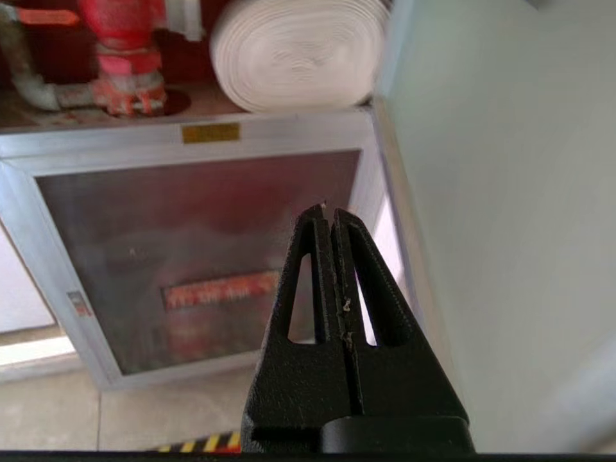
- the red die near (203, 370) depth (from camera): not in view
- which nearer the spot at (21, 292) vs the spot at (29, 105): the spot at (29, 105)
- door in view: yes
